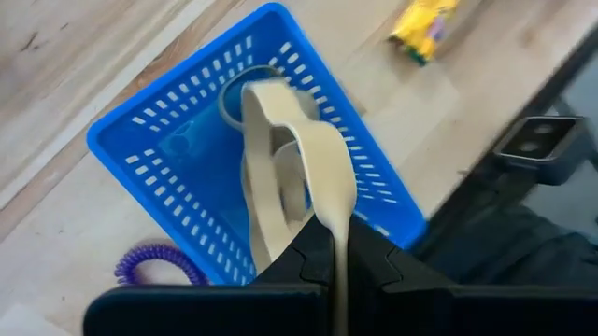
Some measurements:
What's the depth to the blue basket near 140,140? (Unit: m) 0.164 metres
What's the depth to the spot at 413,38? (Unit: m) 0.206 metres
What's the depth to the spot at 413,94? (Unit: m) 0.234 metres
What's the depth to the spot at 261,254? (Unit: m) 0.203 metres
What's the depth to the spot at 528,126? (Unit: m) 0.239 metres
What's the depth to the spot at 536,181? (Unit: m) 0.218 metres
